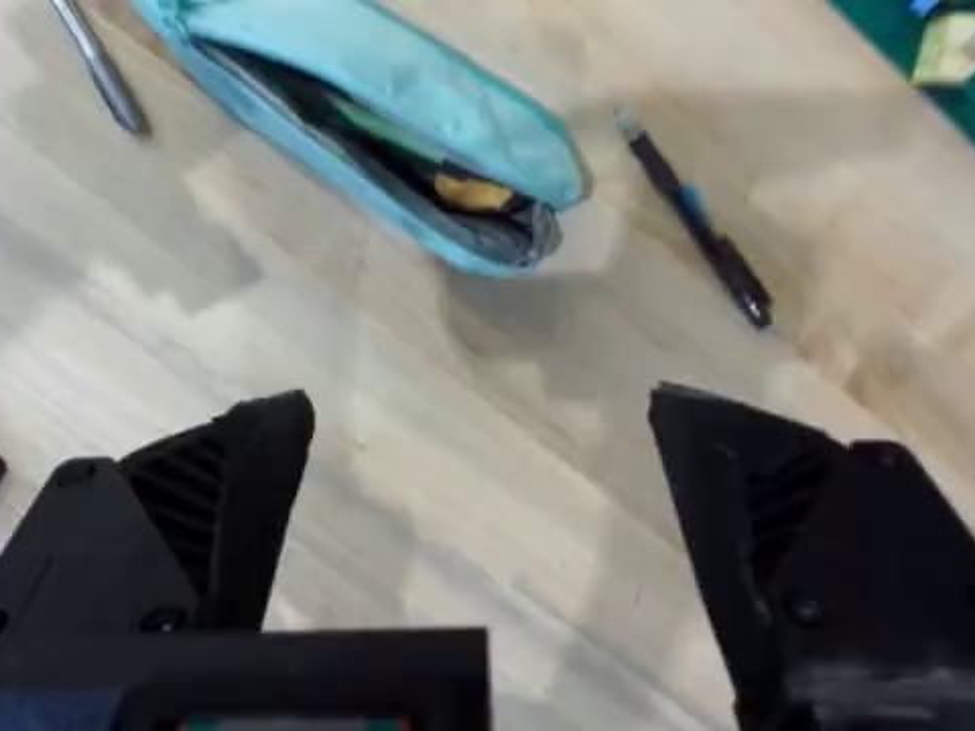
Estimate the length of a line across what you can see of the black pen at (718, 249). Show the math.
True span ≈ 13.9 cm
Opposite edges: (622, 114), (770, 323)
Apparent span = sqrt((770 - 622)^2 + (323 - 114)^2) = 256 px
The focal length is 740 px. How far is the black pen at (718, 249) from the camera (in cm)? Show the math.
Depth = focal length * true span / apparent span = 740 * 13.9 / 256 = 40.2 cm
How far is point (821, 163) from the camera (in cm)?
39.2
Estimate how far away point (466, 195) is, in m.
0.388
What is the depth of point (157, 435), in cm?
48.3
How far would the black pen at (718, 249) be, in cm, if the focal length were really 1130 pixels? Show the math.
Depth = focal length * true span / apparent span = 1130 * 13.9 / 256 = 61.4 cm
